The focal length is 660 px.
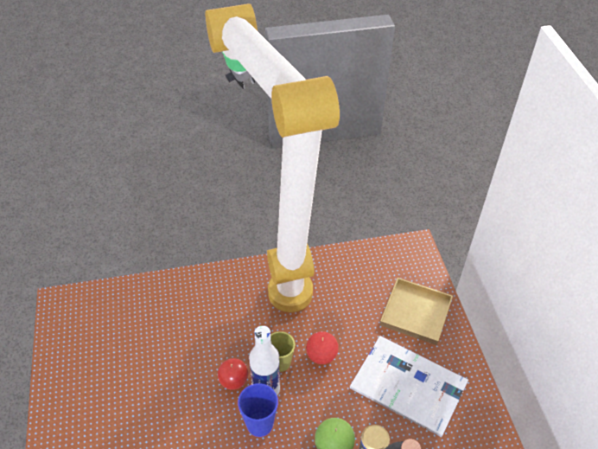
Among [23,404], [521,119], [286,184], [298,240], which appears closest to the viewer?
[286,184]

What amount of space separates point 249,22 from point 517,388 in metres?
1.125

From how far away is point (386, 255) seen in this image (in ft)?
5.529

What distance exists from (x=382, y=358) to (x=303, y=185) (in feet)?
1.660

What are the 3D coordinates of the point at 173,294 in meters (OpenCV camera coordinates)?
(-0.308, 0.171, 1.602)

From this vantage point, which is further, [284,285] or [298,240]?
[284,285]

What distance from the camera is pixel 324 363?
1.454 meters

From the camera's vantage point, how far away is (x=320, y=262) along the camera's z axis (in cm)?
166.9

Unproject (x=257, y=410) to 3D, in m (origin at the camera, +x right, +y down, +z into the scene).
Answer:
(-0.087, 0.395, 1.395)

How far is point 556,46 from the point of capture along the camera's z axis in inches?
50.70

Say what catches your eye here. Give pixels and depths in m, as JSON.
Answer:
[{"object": "book", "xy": [410, 385], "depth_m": 1.437}, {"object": "tray", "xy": [416, 311], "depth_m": 1.572}, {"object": "bottle", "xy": [264, 361], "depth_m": 1.305}]

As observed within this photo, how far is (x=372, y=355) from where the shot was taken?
1.484m

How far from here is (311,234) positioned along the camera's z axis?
2.966 m

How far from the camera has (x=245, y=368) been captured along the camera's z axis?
4.655 ft

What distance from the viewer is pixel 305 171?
3.782ft

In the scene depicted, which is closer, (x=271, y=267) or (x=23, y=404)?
(x=271, y=267)

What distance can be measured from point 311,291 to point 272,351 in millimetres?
290

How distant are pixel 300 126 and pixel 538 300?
802mm
